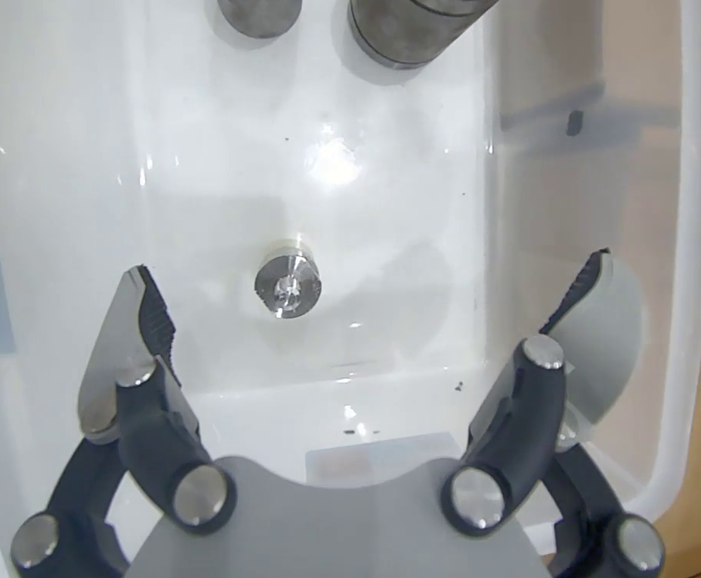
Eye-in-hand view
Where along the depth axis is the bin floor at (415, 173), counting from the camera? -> The bin floor at (415, 173) sits about 0.180 m away.
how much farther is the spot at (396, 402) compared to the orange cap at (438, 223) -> The camera can't see the orange cap from here.
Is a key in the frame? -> No
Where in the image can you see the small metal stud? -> (290, 286)
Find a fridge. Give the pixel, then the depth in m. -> No fridge in view, so I can't say.
